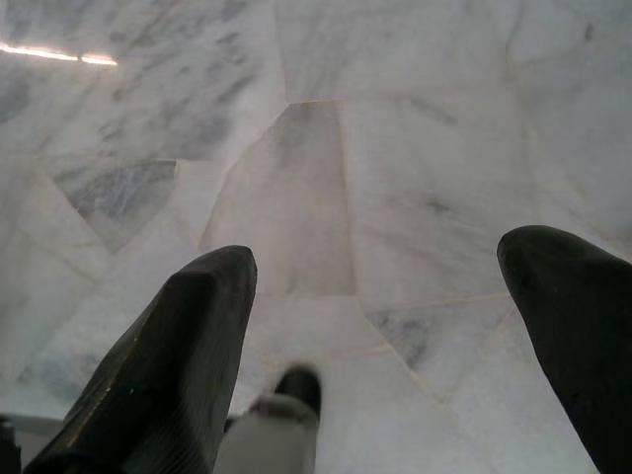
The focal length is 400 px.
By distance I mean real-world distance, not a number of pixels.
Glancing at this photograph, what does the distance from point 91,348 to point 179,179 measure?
31.6 cm

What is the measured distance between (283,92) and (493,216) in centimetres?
41.9

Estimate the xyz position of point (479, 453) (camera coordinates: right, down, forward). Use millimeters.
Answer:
(249, 338, 611)

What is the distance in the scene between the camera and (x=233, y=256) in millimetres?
90

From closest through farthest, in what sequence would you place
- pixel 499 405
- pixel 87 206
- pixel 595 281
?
pixel 595 281 < pixel 499 405 < pixel 87 206

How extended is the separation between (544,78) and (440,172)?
0.301 meters

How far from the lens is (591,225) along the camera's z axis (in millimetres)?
660

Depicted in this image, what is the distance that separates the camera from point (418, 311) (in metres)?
0.642

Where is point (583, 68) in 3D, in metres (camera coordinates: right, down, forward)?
(0.518, -0.322, 0.777)

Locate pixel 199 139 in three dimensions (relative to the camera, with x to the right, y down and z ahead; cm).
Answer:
(-20.7, -16.5, 70.3)

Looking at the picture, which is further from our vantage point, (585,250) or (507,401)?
(507,401)

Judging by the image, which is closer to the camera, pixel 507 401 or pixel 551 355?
pixel 551 355

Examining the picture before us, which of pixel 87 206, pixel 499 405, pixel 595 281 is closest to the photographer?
pixel 595 281

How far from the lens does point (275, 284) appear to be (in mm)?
658

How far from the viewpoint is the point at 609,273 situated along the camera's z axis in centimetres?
6.8

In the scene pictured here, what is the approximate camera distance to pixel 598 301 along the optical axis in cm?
6.6

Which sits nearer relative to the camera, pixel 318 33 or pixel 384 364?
pixel 384 364

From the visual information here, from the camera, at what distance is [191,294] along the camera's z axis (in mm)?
69

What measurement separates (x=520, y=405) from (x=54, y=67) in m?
1.019

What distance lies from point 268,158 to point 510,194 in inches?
16.28

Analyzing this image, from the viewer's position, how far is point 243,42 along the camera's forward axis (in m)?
0.730

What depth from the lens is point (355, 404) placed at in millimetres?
625

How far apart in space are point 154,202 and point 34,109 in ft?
1.034
